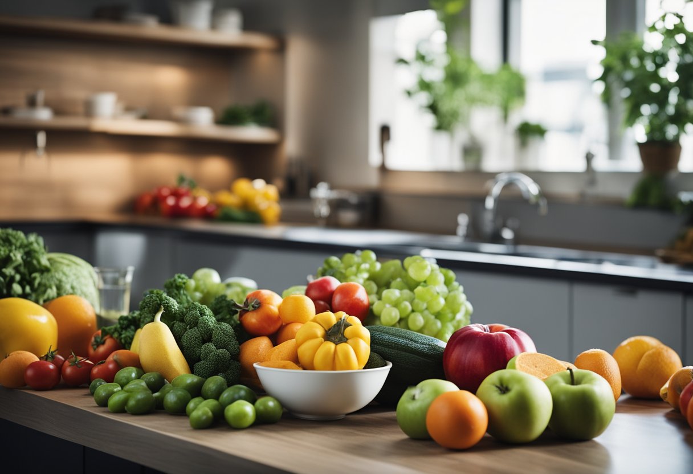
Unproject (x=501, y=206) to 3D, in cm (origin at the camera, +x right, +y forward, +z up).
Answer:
(74, 450, 15)

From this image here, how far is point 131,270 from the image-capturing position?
2023mm

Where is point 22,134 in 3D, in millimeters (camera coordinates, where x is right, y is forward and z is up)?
(-1832, 5316, 578)

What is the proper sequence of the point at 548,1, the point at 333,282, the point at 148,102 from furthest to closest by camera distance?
the point at 148,102 → the point at 548,1 → the point at 333,282

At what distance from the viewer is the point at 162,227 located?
4.83 meters

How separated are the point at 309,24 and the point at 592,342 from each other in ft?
10.3

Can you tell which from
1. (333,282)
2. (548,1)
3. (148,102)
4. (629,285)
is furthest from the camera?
(148,102)

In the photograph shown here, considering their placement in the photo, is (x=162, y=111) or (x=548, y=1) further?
(x=162, y=111)

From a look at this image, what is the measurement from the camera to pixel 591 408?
1227mm

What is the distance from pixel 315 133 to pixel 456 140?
3.32ft

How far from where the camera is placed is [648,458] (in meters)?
1.17

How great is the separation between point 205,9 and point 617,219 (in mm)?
2769

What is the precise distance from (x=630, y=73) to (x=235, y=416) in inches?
124

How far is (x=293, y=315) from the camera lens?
1513mm

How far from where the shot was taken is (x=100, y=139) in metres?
5.59

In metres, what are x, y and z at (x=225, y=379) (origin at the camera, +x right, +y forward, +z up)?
(-0.18, 1.43, -0.22)

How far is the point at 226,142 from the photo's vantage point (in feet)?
19.9

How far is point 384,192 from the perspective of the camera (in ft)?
17.0

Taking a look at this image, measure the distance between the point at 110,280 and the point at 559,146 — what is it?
3012 mm

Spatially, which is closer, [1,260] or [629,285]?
[1,260]

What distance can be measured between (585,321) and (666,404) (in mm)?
1535

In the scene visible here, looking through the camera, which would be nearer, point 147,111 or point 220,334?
point 220,334

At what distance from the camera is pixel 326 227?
514cm
